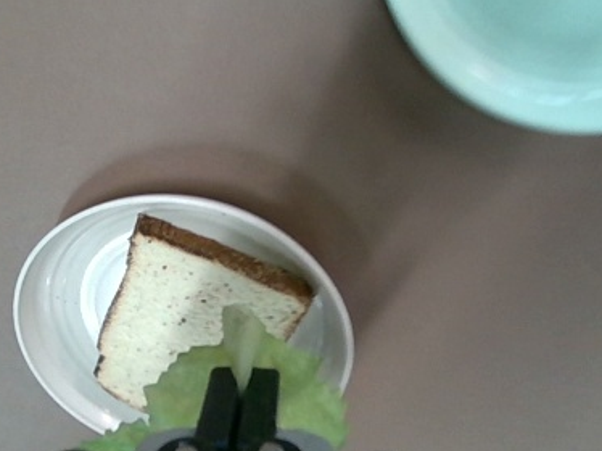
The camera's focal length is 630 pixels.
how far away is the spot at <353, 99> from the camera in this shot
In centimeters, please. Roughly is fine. Roughly 31 cm.
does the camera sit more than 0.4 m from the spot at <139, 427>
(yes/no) No.
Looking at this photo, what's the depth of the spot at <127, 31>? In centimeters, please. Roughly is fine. Roughly 30 cm.
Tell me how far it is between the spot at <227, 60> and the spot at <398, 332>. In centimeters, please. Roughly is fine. Roughly 19 cm.
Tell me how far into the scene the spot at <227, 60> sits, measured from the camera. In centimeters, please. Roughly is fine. Roughly 30 cm.
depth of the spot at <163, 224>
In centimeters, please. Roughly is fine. Roughly 34 cm.
